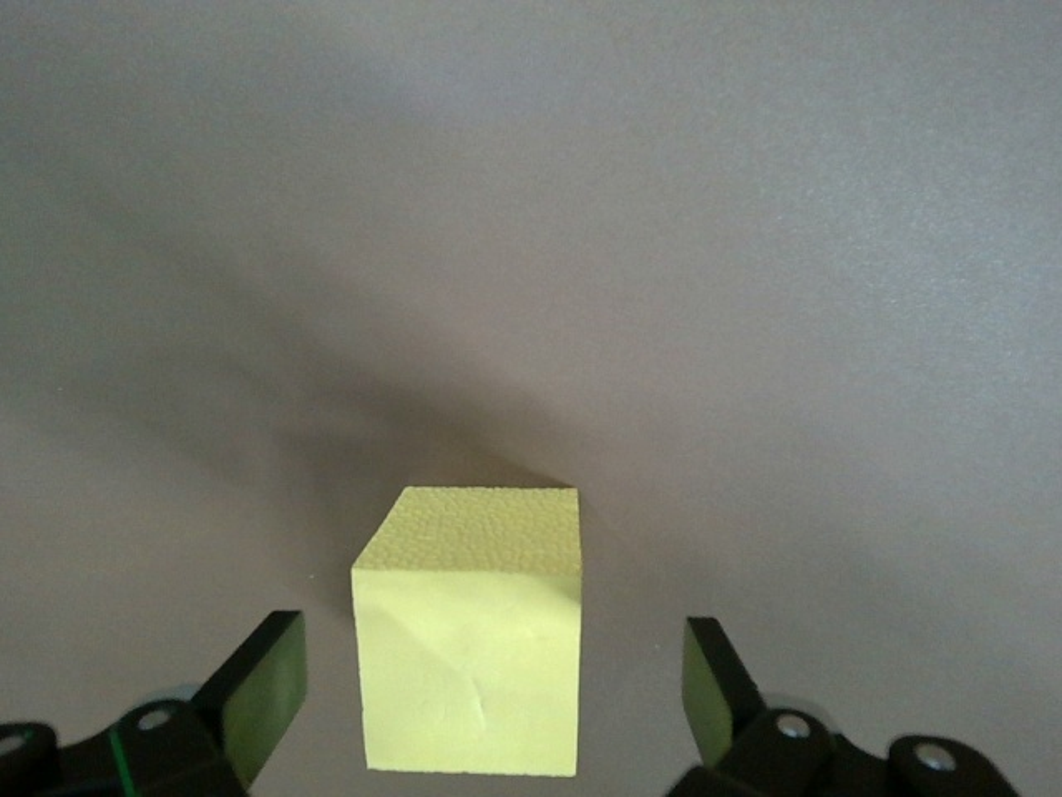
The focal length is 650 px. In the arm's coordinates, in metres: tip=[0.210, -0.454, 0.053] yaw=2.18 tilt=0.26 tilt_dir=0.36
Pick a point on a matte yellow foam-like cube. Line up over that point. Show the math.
Matte yellow foam-like cube: at (467, 580)
Where the gripper would land: (497, 642)
Gap right in the picture ≈ -0.007 m
Gap up in the picture ≈ 0.017 m
Picture right, in the arm's axes = (cos(yaw), sin(yaw)) = (cos(2.18), sin(2.18)) = (-0.572, 0.820)
Picture up, in the arm's axes = (-sin(yaw), cos(yaw)) = (-0.820, -0.572)
Move = gap right × picture right + gap up × picture up = -0.007 × (-0.572, 0.820) + 0.017 × (-0.820, -0.572) = (-0.010, -0.015) m
Goal = tip + move = (0.210, -0.454) + (-0.010, -0.015) = (0.200, -0.469) m
Length of the move = √((-0.010)² + (-0.015)²) = 0.018 m
Already lined up (within 0.02 m)? 0.018 < 0.02, so yes
